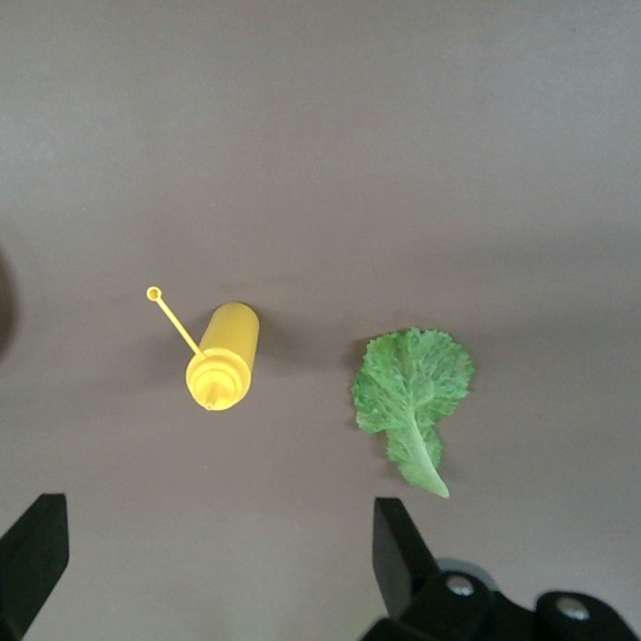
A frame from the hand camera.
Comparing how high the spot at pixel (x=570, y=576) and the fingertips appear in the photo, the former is lower.
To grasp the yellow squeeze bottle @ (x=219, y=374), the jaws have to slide left.
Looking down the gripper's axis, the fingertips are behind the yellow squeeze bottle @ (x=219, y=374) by 20.3 cm.
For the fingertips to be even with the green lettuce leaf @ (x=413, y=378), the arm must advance 32.7 cm.
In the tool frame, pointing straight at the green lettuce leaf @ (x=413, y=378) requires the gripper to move down.
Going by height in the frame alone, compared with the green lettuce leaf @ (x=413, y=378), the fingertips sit lower.
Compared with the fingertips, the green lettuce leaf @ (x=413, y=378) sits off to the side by 16.0 cm right.
